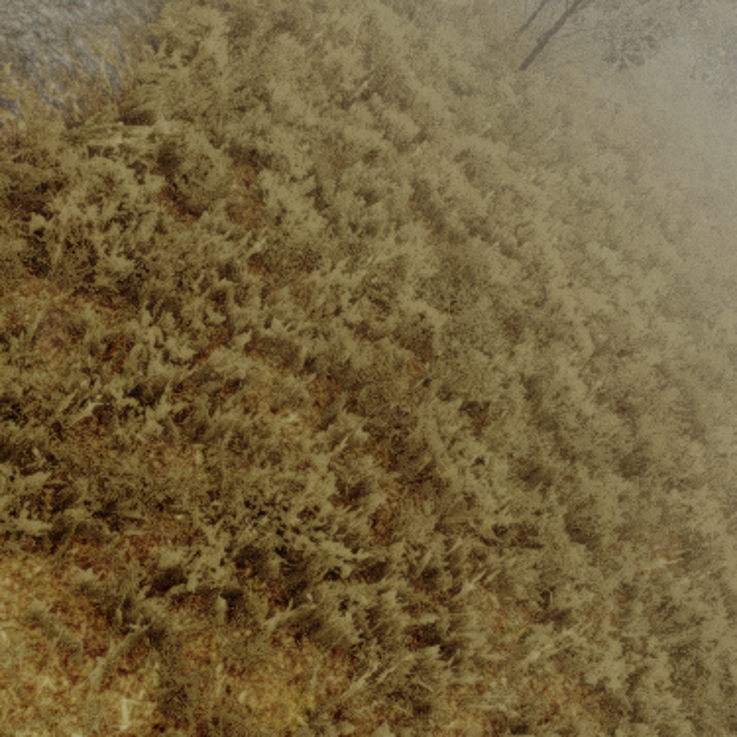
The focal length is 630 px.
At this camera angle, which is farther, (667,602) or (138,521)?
(667,602)

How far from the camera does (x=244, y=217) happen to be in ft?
18.4

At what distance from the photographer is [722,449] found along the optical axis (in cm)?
701

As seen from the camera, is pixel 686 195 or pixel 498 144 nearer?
pixel 498 144

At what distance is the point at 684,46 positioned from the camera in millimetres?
25227

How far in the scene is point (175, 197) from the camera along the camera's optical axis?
532 centimetres

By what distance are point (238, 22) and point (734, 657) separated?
7.91 m

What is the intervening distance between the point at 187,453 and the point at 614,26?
33.4ft

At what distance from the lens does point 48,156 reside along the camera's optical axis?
4002 mm

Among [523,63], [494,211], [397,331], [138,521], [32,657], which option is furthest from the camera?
[523,63]

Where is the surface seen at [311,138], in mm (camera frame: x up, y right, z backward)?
(2431, -570, -6540)

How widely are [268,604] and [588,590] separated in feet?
9.03

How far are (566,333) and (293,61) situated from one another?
4.21 m

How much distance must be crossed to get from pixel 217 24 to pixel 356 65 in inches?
68.0

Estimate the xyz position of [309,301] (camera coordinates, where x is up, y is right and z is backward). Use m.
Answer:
(0.60, -0.48, -5.48)

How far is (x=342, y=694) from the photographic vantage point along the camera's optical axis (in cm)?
376

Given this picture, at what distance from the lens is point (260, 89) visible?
20.1ft

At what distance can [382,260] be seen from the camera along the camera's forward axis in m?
5.43

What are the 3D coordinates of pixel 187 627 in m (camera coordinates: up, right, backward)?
(-1.26, -0.86, -3.36)

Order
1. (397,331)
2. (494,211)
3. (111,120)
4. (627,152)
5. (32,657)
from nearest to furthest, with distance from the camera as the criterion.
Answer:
(32,657) → (111,120) → (397,331) → (494,211) → (627,152)

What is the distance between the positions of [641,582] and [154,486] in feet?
14.1

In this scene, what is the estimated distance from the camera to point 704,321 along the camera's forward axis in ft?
31.9

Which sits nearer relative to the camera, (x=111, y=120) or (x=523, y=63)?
(x=111, y=120)
